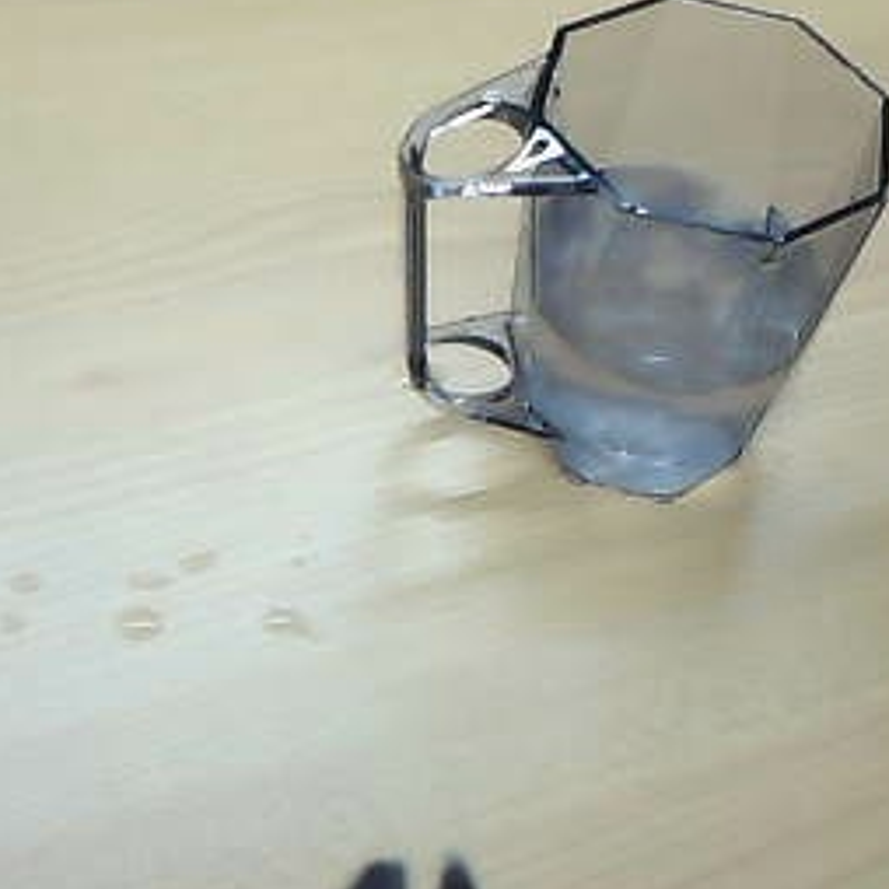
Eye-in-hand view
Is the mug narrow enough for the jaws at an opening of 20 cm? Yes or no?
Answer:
yes
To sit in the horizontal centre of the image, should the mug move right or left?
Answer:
left
